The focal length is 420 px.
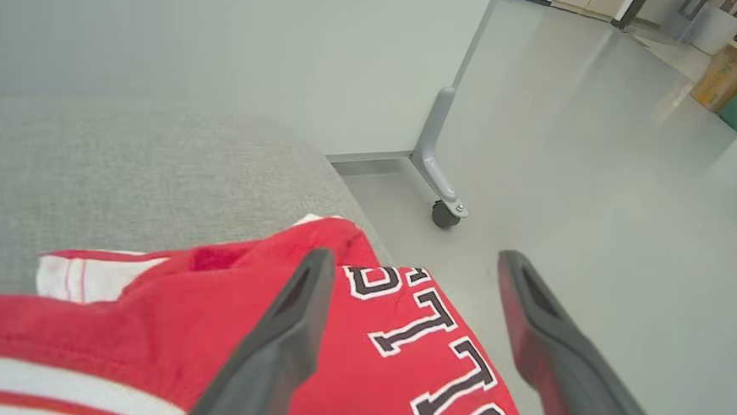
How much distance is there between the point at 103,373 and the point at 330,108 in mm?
643

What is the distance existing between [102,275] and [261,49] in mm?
490

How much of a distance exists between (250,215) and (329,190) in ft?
0.253

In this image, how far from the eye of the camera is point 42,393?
0.121 m

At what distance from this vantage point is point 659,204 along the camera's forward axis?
1421 mm

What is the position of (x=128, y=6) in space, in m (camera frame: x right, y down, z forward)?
(-0.278, -0.233, 0.509)

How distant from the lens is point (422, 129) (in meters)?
0.877

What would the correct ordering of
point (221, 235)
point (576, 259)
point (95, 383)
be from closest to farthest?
point (95, 383), point (221, 235), point (576, 259)

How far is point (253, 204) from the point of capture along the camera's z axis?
29.5cm

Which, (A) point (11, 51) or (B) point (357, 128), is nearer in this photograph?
(A) point (11, 51)

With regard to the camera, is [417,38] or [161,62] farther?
[417,38]

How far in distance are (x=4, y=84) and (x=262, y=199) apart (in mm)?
428

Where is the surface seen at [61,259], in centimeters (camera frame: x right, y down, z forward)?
(-14.2, 2.5, 20.1)

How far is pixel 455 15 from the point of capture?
72.1 centimetres

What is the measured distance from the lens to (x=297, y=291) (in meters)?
0.095

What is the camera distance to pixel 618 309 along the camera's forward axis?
3.211 ft

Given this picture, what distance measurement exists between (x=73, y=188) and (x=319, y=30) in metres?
0.464

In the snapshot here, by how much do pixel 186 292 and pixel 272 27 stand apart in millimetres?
519

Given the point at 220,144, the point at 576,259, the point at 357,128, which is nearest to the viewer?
the point at 220,144

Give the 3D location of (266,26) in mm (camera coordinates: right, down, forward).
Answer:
(-138, -247, 595)

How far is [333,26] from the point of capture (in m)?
0.637

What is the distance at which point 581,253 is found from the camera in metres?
1.090

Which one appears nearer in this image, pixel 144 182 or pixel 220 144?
pixel 144 182
